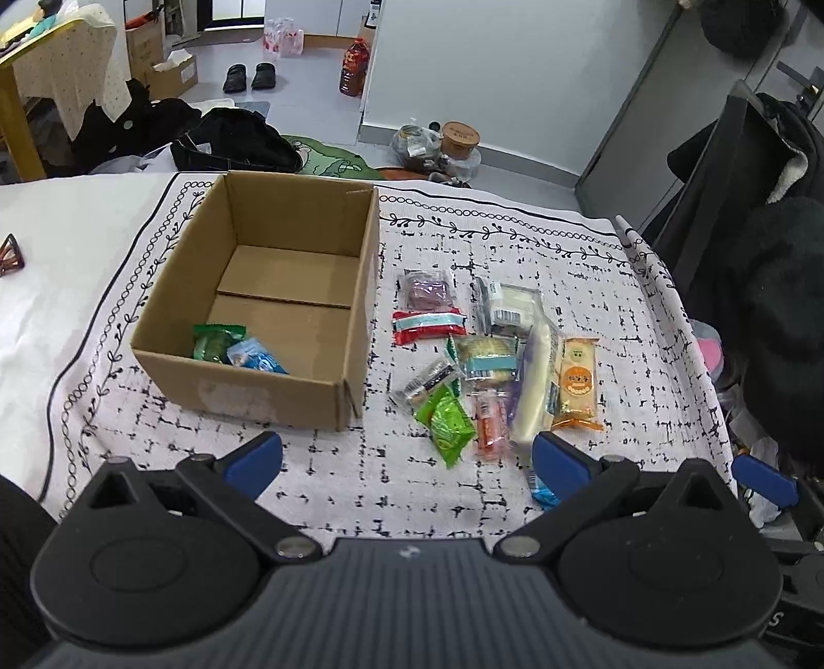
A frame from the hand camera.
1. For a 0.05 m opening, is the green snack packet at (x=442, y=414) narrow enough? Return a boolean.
true
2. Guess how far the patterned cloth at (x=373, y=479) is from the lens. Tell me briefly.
The depth is 0.282 m.
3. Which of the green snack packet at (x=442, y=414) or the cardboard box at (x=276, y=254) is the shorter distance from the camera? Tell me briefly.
Going with the green snack packet.
